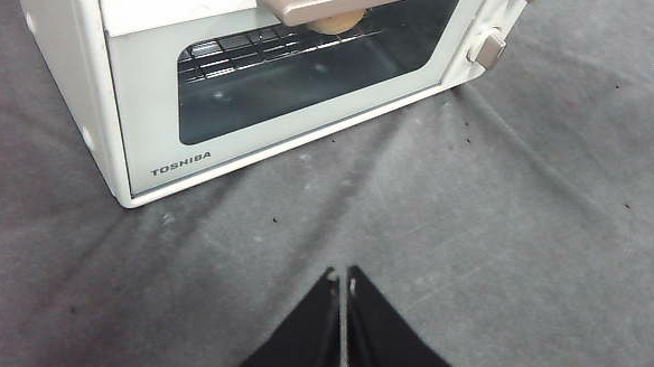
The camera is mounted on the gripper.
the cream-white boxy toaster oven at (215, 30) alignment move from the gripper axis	left by 6.8 cm, then up by 4.2 cm
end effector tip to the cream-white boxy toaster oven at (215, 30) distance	18.2 cm
